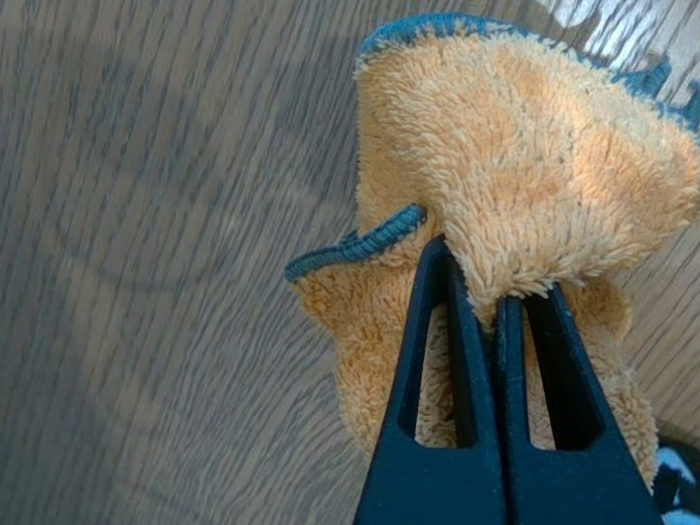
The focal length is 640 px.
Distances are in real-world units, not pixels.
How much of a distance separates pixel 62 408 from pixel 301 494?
138 mm

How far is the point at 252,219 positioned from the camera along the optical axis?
0.297 meters

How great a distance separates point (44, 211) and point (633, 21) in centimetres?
27.2

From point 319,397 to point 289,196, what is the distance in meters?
0.106

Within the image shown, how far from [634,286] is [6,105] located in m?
0.286

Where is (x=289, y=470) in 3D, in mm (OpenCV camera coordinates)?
(-32, 113, 352)

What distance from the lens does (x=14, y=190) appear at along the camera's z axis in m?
0.317

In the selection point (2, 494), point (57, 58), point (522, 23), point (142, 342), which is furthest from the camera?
point (2, 494)

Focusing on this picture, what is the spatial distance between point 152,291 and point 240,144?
0.091 metres

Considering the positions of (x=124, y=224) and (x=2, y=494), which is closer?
(x=124, y=224)

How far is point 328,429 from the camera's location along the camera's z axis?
1.101ft

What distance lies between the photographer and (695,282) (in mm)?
263

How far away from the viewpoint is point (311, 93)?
10.51 inches

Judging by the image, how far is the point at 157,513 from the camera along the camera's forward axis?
0.387m

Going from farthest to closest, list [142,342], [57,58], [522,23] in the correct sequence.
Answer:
[142,342]
[57,58]
[522,23]

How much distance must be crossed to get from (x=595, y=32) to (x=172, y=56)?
170mm

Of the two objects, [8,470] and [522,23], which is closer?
[522,23]

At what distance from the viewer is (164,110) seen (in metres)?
0.284

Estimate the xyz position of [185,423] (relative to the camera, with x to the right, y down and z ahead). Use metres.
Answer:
(-0.087, 0.086, 0.354)

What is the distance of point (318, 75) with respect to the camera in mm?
263

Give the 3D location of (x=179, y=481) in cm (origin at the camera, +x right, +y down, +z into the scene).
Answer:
(-9.5, 12.3, 37.2)

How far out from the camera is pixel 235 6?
25.9 centimetres
